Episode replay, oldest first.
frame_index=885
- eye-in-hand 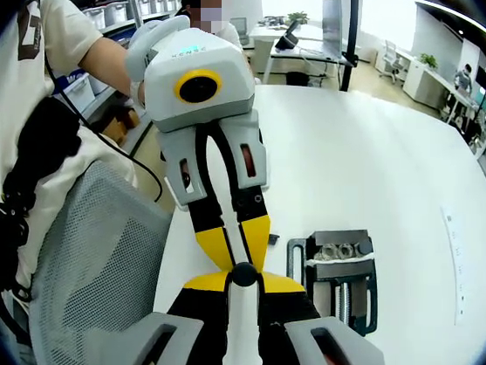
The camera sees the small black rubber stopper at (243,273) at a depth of 11.5 cm.
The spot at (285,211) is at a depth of 28.1 cm.
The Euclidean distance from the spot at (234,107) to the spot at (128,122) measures 191.0 cm.
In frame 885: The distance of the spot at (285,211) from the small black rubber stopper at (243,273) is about 18.0 cm.
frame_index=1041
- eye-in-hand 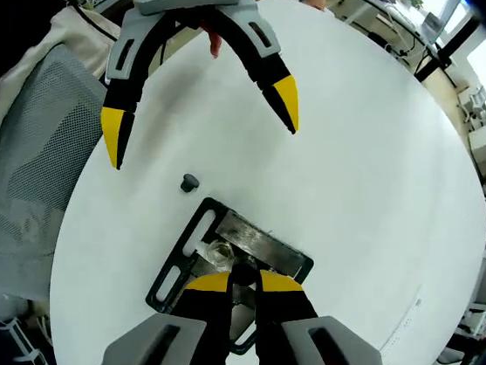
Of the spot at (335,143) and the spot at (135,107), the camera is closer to the spot at (135,107).
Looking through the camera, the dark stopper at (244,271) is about 11.9 cm away.
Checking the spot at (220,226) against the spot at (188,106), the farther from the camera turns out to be the spot at (188,106).
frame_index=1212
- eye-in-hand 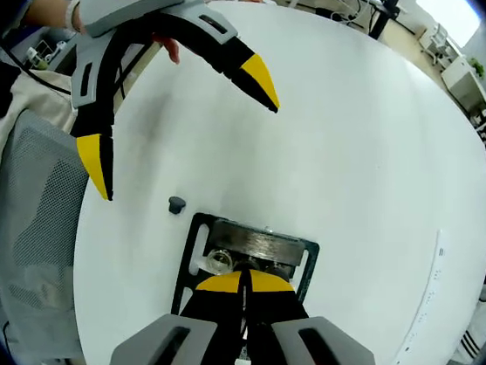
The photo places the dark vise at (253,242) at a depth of 14.5 cm.
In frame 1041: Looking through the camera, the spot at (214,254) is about 14.1 cm away.
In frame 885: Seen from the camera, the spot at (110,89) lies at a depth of 106.9 cm.
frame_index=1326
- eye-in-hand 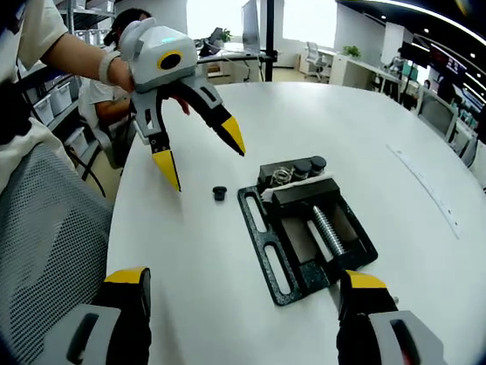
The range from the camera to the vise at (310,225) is 18.1 cm.
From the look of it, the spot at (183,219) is 21.8 cm from the camera.
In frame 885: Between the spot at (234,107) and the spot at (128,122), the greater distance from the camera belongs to the spot at (128,122).
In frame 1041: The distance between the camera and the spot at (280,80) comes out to 12.7 cm.
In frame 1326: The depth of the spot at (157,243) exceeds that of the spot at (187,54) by 3.7 cm.
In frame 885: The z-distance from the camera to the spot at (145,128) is 180.4 cm.
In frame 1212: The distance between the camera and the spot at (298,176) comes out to 20.1 cm.
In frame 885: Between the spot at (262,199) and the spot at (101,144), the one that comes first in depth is the spot at (262,199).
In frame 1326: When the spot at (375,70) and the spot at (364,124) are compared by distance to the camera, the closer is the spot at (364,124).
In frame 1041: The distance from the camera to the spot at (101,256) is 17.5 cm.
